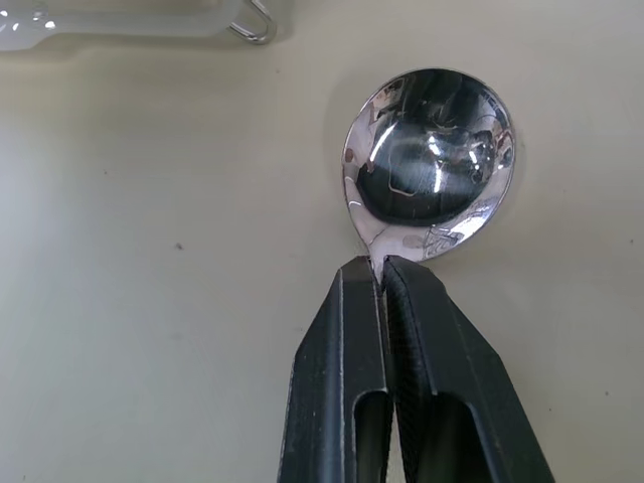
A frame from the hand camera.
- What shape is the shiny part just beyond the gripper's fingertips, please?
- Rounded, nearly circular
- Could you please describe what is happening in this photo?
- Two dark gripper fingers reach in from the bottom edge and appear to be holding a shiny metal spoon by its handle, close to the bowl. In the top left corner, part of a translucent whitish object with a metal wire loop at its end is visible. Everything is seen against a plain, pale surface with a few small dark specks.
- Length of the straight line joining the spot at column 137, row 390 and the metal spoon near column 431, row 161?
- about 10.2cm
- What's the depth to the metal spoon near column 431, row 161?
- about 10.2cm
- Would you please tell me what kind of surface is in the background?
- A pale, off-white tabletop-like surface
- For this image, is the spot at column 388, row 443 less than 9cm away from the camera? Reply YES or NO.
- YES
